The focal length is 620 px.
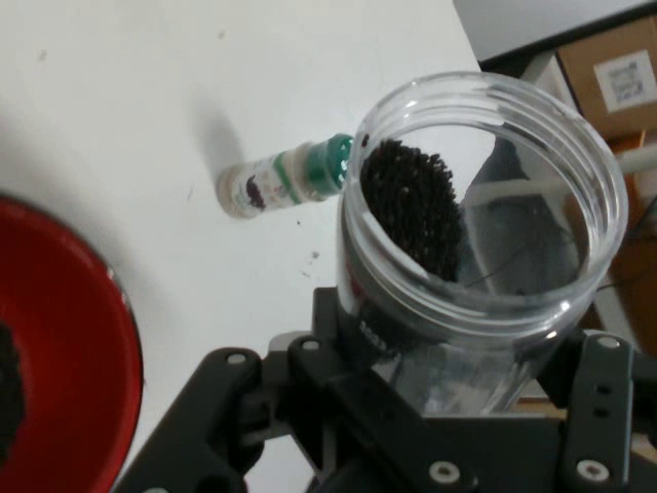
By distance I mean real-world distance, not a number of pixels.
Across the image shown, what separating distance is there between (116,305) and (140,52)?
7.09 inches

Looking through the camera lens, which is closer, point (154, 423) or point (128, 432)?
point (128, 432)

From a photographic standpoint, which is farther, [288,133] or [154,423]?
[288,133]

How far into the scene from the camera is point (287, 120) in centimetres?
48.6

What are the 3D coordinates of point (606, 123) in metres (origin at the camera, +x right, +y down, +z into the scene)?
(0.551, -0.243, 1.247)

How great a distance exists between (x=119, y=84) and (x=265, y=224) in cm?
13.6

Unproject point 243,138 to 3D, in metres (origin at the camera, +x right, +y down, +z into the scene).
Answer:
(-0.062, -0.078, 0.447)

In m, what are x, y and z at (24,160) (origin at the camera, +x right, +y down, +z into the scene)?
(-0.159, -0.044, 0.327)

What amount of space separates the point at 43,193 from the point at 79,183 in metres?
0.02

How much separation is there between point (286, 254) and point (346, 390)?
0.35 metres

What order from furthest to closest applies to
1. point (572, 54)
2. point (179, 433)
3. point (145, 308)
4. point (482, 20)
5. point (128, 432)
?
point (572, 54), point (482, 20), point (145, 308), point (128, 432), point (179, 433)

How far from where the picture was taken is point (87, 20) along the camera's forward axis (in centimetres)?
36.6

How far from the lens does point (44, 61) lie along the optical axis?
0.34m

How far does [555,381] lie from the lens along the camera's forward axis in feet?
0.51

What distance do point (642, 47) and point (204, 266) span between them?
1054 mm

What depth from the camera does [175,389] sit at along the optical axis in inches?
14.74

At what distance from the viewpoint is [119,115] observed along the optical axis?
37.3 centimetres

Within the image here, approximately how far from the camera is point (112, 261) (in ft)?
1.17

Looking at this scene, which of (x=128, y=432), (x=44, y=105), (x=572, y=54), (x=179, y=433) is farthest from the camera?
(x=572, y=54)

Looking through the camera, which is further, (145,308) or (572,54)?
(572,54)

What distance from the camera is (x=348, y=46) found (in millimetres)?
561

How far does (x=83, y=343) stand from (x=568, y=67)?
1158 millimetres

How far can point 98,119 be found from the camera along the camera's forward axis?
0.36m
